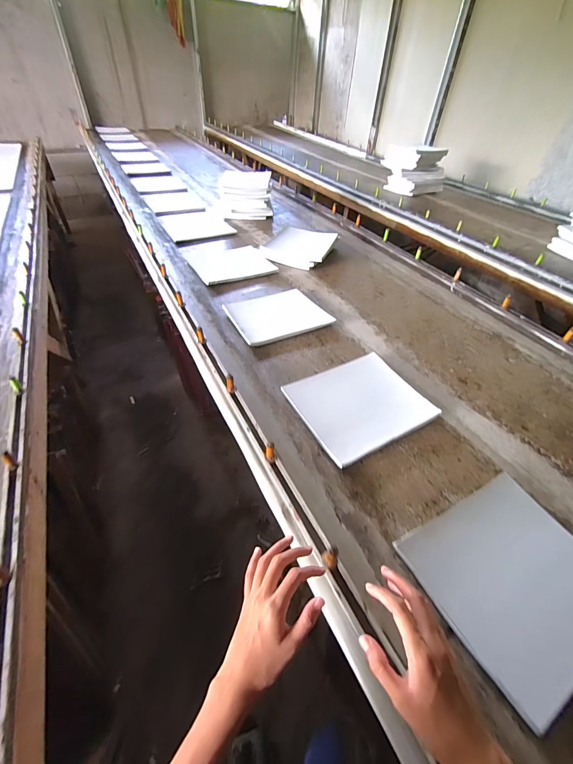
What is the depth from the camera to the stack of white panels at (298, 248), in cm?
126.3
